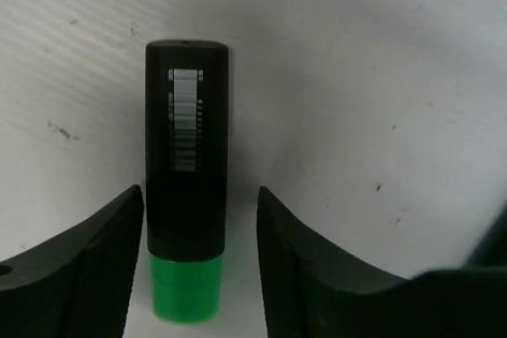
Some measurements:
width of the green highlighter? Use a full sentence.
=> Side to side, the width of the green highlighter is about 25 mm.
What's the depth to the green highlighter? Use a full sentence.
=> Measured from the camera, the green highlighter is 124 mm away.
